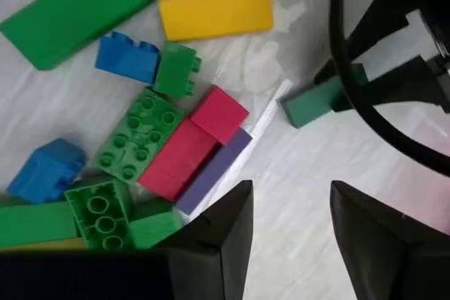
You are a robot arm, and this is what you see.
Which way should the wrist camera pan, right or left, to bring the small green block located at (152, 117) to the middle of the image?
left
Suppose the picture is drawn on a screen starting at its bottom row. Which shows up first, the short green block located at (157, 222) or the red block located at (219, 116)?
the short green block
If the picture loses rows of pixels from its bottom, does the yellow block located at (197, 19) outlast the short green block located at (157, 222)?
yes
